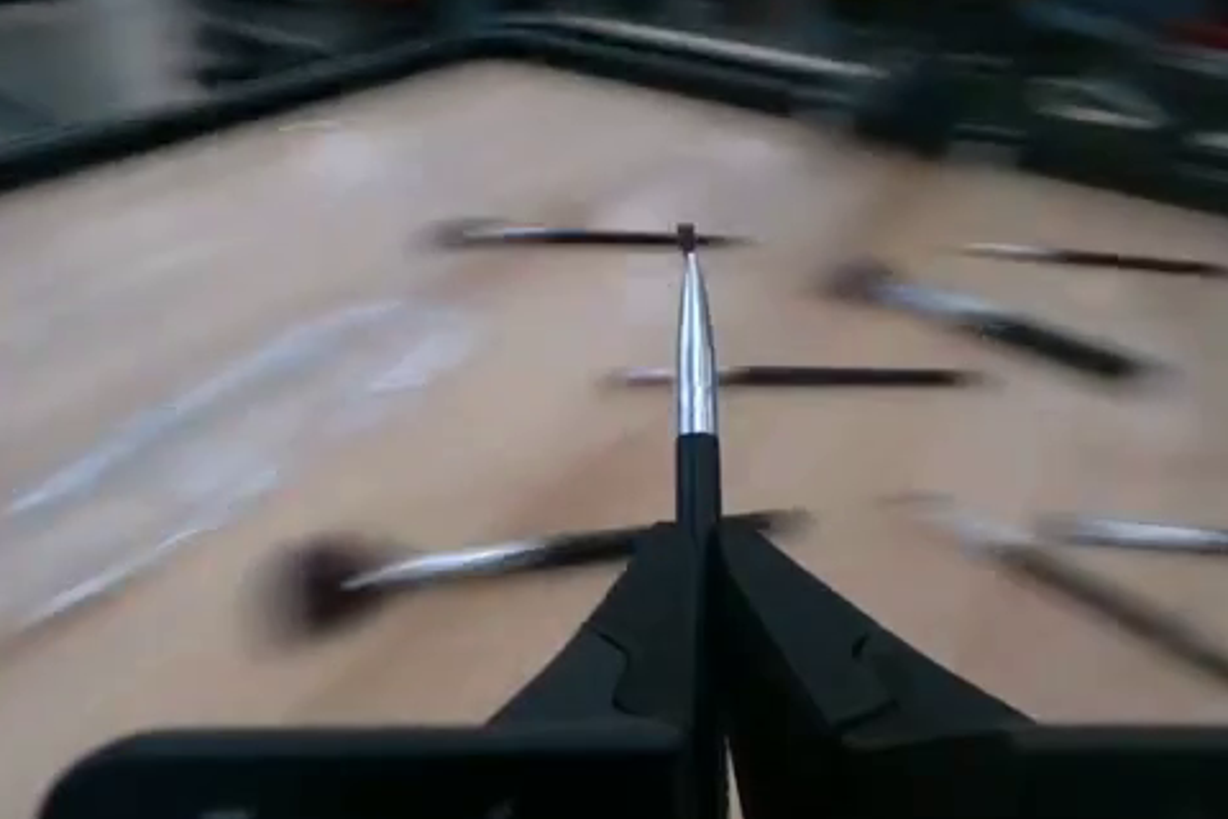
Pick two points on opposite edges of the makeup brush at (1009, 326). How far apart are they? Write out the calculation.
True size ~ 14.4 cm
Edges: (831, 271), (1156, 372)
Size in pixels = sqrt((1156 - 831)**2 + (372 - 271)**2) = 340 px
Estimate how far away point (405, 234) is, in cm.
41.8
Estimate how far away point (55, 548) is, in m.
0.24
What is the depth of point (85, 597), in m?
0.22
